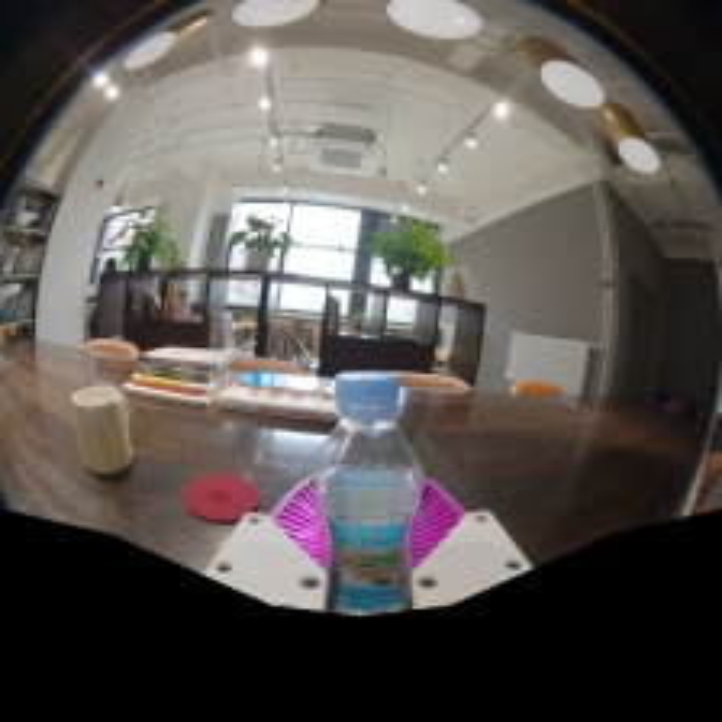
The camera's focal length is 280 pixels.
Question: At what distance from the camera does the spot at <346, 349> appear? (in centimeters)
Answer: roughly 174.3 cm

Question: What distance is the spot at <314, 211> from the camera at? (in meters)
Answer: roughly 6.075 m

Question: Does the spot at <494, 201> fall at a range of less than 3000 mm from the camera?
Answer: no

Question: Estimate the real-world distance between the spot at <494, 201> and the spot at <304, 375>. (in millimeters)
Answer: roughly 5331 mm

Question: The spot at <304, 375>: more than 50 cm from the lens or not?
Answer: yes

